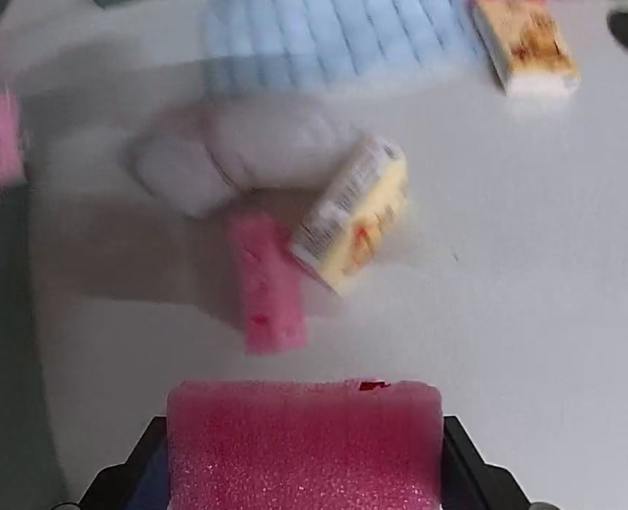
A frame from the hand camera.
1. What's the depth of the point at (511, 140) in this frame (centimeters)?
about 25.7 cm
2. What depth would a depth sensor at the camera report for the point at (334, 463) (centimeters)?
about 9.5 cm
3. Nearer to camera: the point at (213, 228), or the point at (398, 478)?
the point at (398, 478)
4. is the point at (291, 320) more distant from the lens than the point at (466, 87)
no
